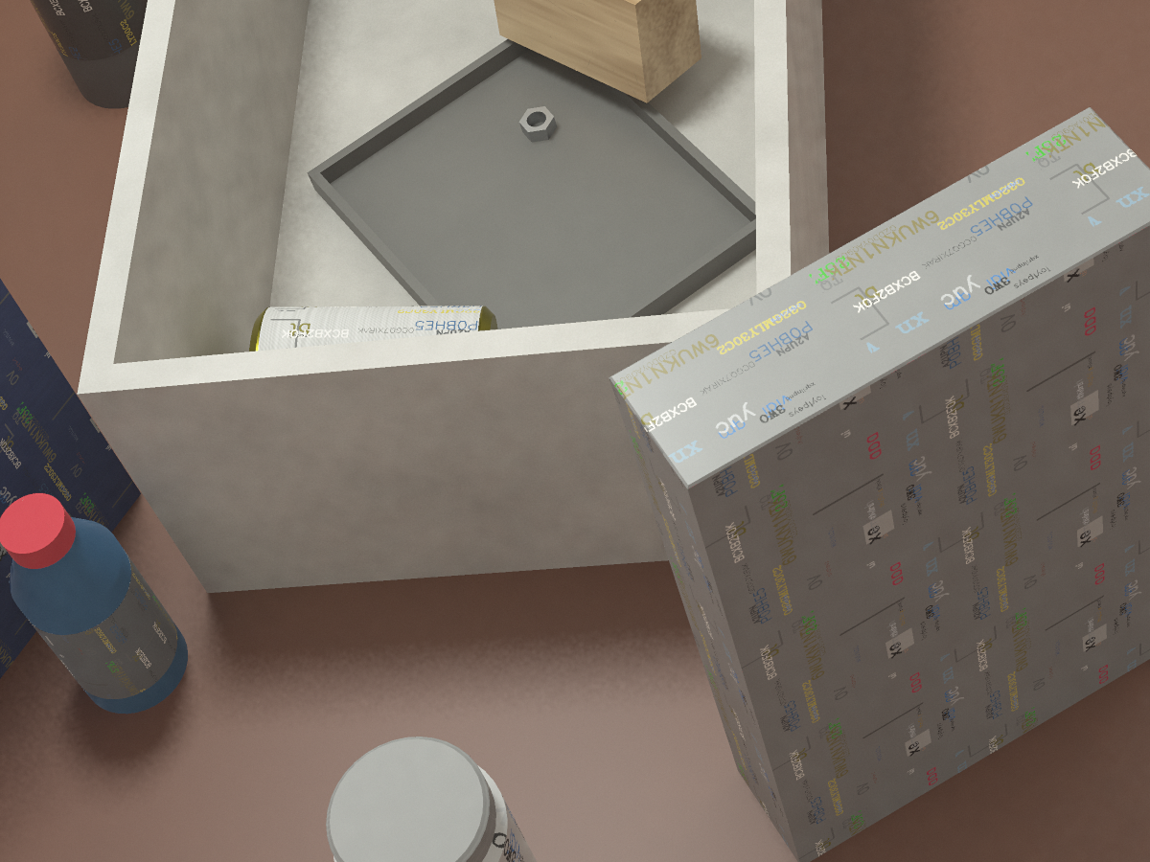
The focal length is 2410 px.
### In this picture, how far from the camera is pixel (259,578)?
1.134 m

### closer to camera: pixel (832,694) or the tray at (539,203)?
Pixel (832,694)

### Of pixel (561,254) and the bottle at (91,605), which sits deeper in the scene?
Pixel (561,254)

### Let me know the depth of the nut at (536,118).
1.259 m

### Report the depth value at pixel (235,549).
1.112 m

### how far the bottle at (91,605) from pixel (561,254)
0.309 m

